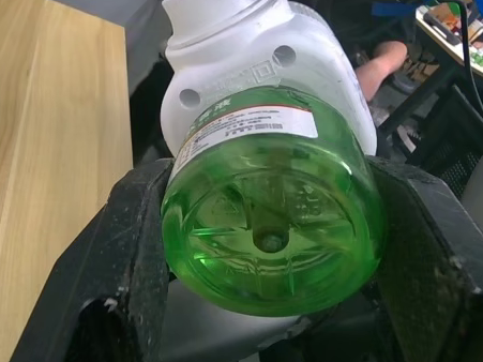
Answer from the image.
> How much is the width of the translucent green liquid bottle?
about 4.1 centimetres
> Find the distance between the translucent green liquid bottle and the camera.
about 8.1 centimetres
